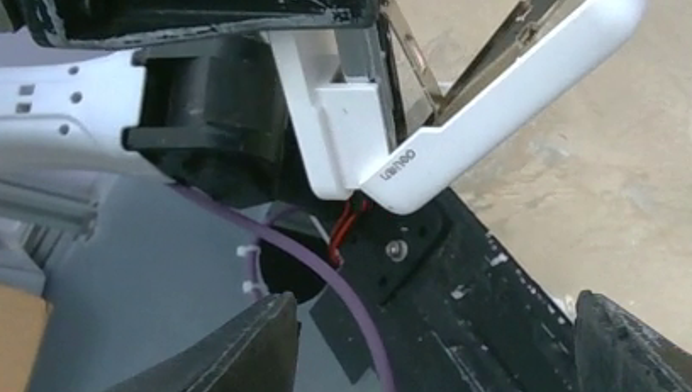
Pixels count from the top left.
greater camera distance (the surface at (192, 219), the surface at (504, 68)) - The surface at (192, 219)
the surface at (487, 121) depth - 20.5 centimeters
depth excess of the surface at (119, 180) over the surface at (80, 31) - 54.7 centimeters
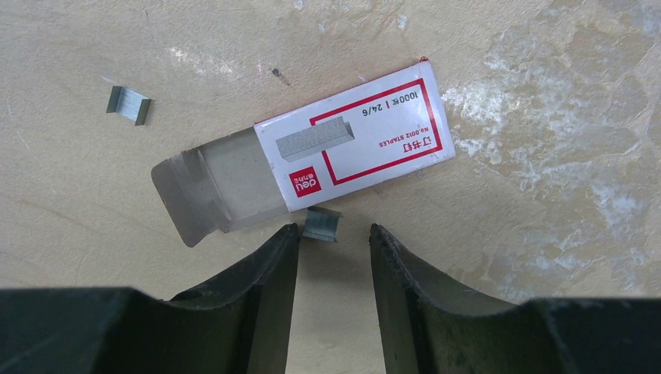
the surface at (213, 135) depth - 14.1 centimeters
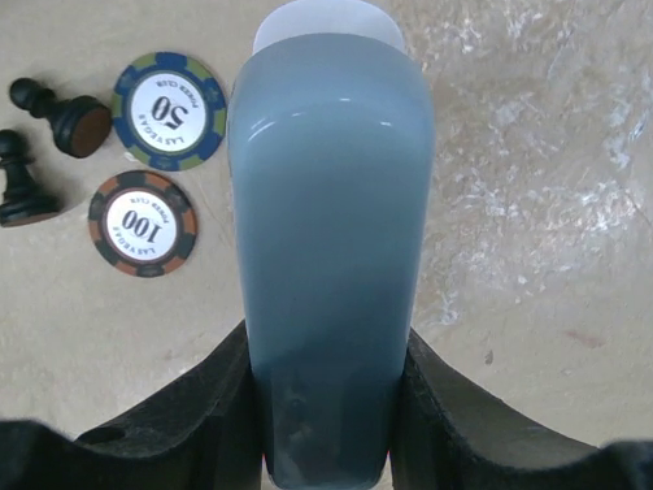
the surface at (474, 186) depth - 19.7 centimeters
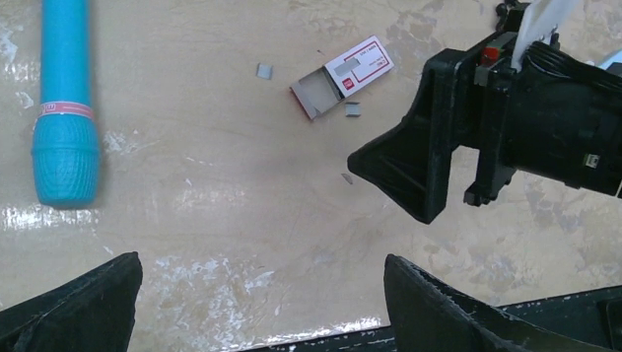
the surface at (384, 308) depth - 39.6 centimeters
